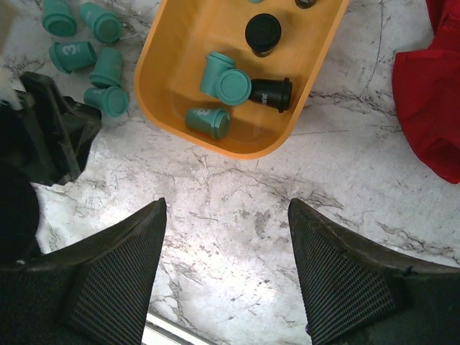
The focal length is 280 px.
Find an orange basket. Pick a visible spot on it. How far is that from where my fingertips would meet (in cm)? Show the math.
Where the fingertips would meet: pixel (220, 208), depth ≈ 14.9 cm
Orange basket: pixel (190, 29), depth ≈ 32.4 cm
Forward = object depth - fingertip depth = 32.4 - 14.9 = 17.5 cm
Right of the fingertips ≈ -4.1 cm
Down from the fingertips ≈ -18.5 cm
Distance = sqrt(forward^2 + right^2 + down^2) = sqrt(17.5^2 + (-4.1)^2 + (-18.5)^2) = 25.8 cm
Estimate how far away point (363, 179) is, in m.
0.313
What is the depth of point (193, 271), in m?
0.342
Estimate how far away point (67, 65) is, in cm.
32.9
